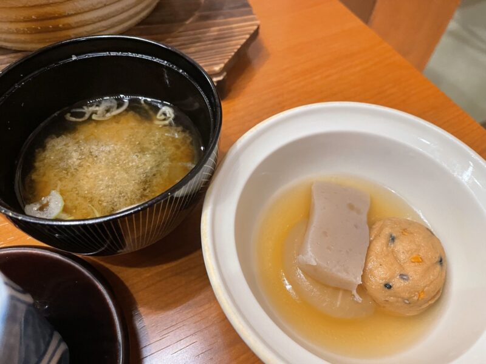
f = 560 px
Prompt: What's the overall length of the miso soup at (105, 156)?
Response: approximately 92 mm

Prompt: What's the range from the camera to the clear broth at (306, 314)?
Response: approximately 255 mm

Prompt: How much jaw opening does the clear broth at (306, 314) require?
Response: approximately 88 mm

Prompt: camera to the miso soup at (105, 156) distance pls
Response: approximately 275 mm

